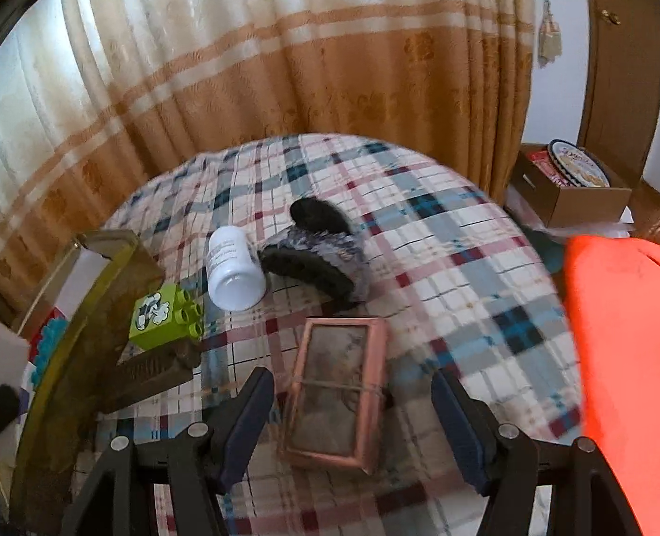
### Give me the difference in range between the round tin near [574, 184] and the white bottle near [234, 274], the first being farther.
Something like 42.3 cm.

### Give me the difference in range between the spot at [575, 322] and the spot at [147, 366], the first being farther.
Something like 8.6 cm.

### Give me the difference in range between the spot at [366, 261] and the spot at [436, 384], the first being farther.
Something like 5.5 cm.

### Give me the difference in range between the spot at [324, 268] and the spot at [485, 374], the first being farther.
Something like 4.3 cm.

